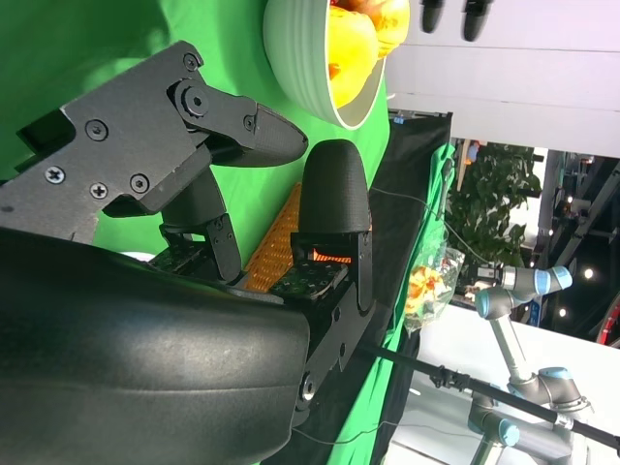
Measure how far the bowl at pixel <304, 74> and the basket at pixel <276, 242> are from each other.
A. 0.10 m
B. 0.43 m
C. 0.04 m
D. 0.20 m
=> D
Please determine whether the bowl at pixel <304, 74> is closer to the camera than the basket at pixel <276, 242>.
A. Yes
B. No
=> A
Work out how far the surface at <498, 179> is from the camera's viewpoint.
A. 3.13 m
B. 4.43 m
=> B
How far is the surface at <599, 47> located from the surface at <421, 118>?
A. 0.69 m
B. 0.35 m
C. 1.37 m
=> C
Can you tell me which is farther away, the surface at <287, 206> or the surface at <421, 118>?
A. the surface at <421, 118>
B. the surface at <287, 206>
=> A
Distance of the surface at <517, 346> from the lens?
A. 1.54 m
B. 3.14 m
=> A
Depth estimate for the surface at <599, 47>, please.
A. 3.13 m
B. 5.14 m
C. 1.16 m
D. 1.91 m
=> D
